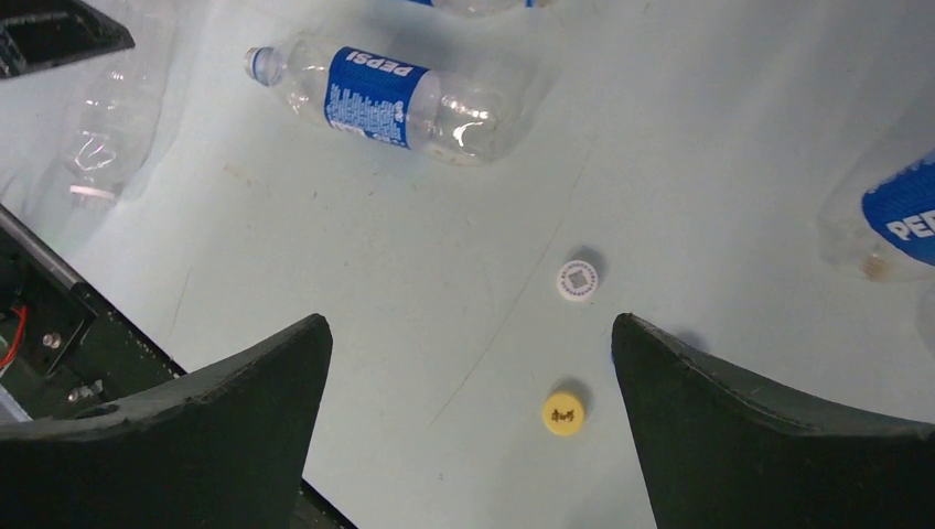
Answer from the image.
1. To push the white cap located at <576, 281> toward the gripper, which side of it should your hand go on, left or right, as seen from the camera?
right
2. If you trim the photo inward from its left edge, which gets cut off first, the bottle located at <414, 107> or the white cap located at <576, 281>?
the bottle
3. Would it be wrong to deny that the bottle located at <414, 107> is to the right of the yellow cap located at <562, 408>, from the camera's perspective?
no
